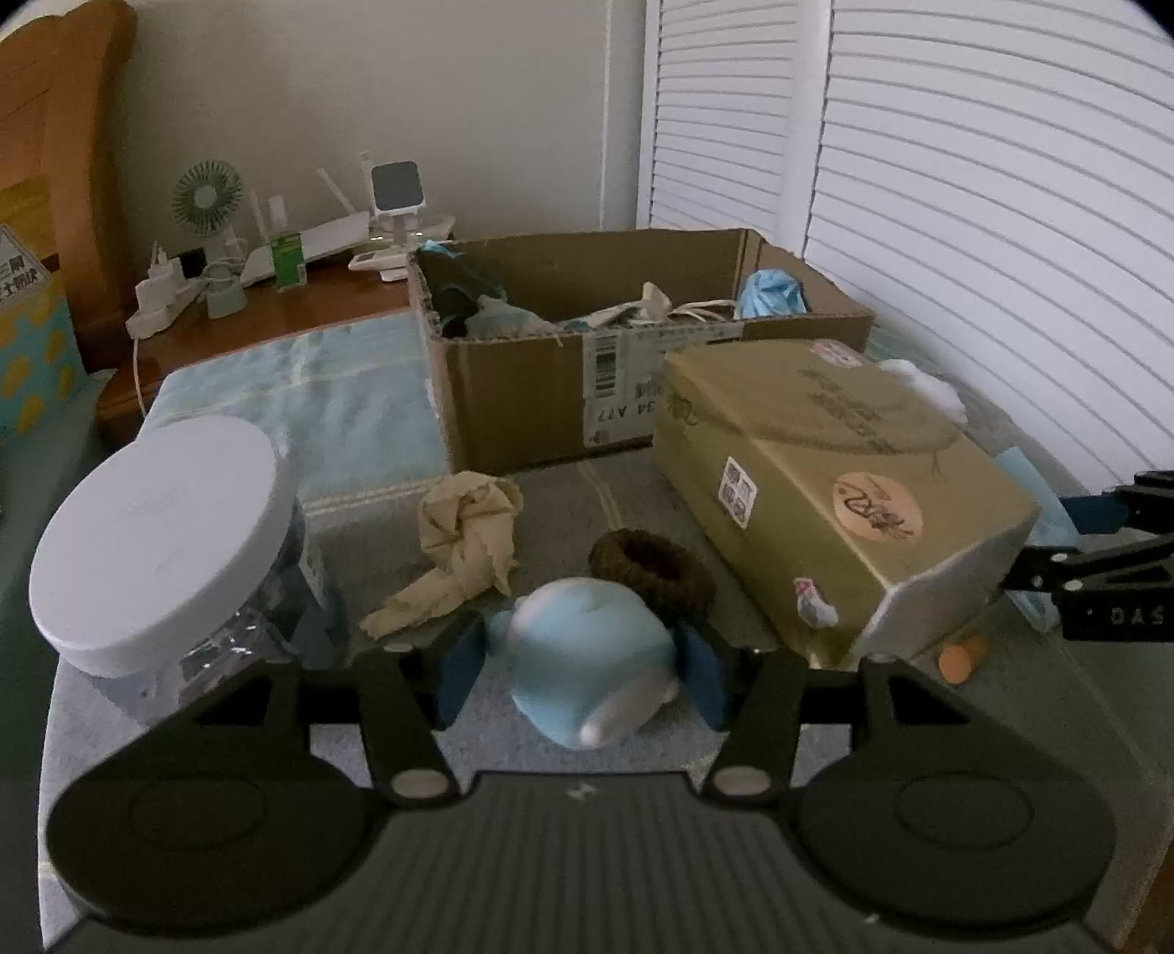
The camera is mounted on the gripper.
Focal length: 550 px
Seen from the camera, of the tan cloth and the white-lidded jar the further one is the tan cloth.
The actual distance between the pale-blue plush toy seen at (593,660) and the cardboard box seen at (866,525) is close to 3 inches.
